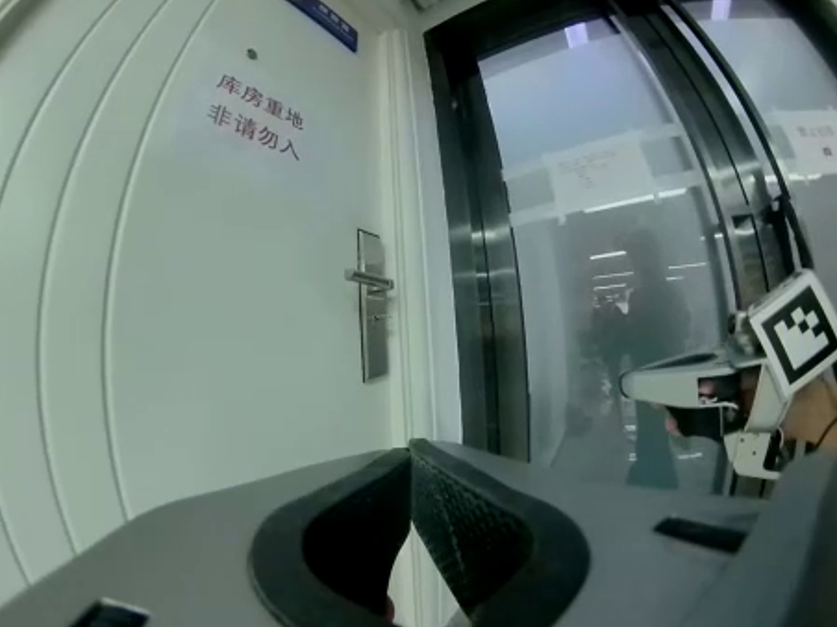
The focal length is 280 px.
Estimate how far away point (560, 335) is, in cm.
84.2
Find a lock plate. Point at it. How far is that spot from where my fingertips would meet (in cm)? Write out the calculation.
Where the fingertips would meet: pixel (424, 438), depth: about 11.0 cm
Lock plate: pixel (373, 330), depth: about 60.7 cm
Forward = object depth - fingertip depth = 60.7 - 11.0 = 49.7 cm
Right of the fingertips: about -7.9 cm
Down from the fingertips: about -1.1 cm
Total distance = sqrt(forward^2 + right^2 + down^2) = sqrt(49.7^2 + (-7.9)^2 + (-1.1)^2) = 50.3 cm
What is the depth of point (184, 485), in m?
0.273
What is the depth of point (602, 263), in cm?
76.8
